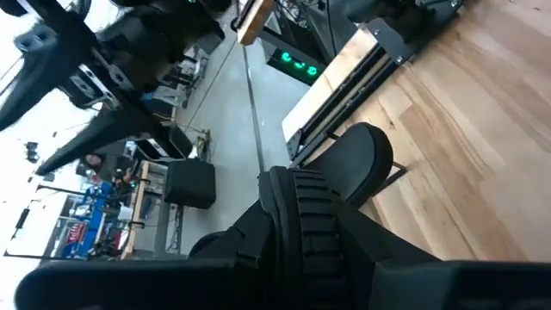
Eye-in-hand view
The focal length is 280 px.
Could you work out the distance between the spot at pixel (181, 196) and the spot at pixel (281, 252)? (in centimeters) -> Best guess: 352.5cm.
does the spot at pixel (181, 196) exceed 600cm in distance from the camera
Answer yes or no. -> no
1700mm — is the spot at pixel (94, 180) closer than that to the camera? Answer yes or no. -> no
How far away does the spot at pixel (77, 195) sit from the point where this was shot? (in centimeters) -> I'd say 400.8cm.
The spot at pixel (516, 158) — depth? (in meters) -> About 0.327m.
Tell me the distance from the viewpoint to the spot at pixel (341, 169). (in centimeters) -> Roughly 31.5cm.
